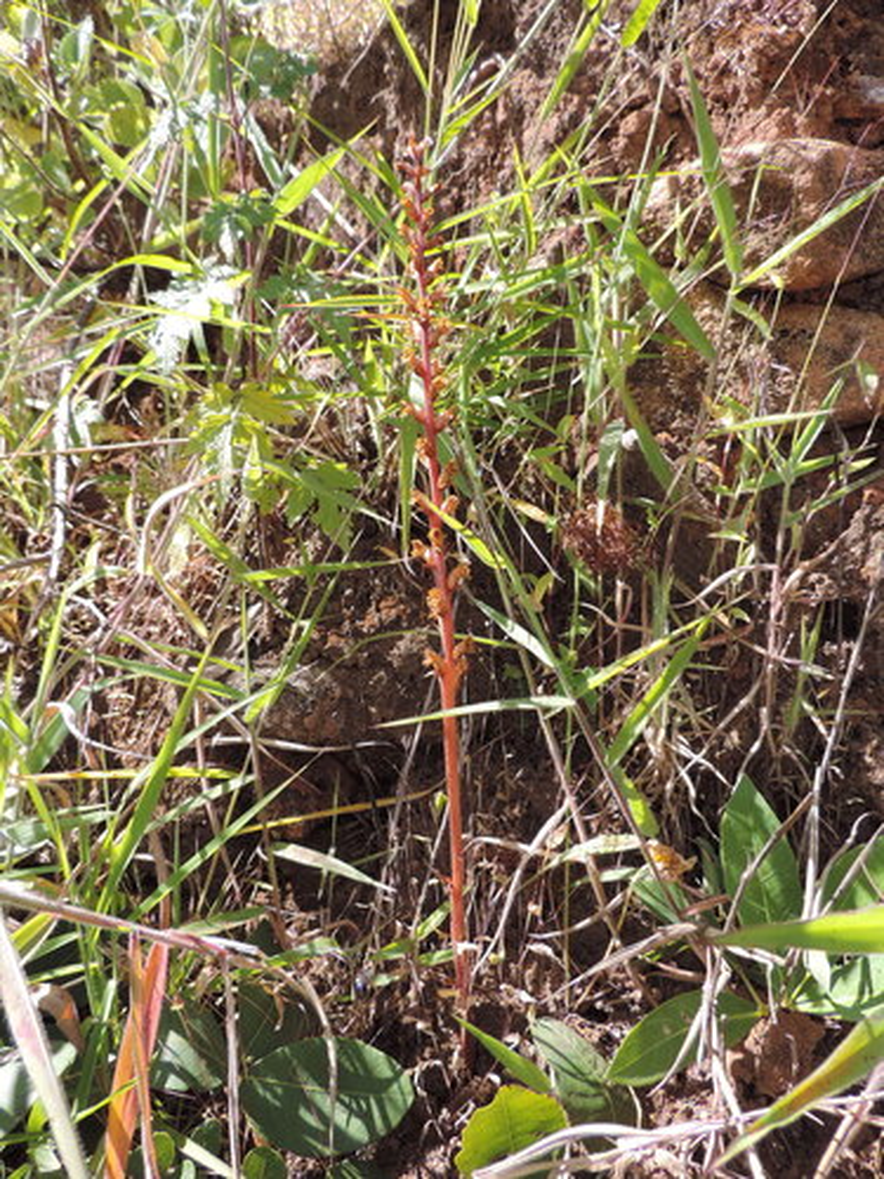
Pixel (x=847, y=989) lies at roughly 74.3cm from the camera.
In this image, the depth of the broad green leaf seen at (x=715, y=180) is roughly 79.0cm.
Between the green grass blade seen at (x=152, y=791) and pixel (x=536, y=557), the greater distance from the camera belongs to pixel (x=536, y=557).
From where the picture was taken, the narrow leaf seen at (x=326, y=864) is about 80.1cm away.
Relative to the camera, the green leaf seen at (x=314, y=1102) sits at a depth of 76.9cm.
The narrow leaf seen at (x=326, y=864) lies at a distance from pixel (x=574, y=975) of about 12.0cm.
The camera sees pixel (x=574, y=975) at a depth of 81.6cm.
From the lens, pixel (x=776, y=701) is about 84.1cm away.
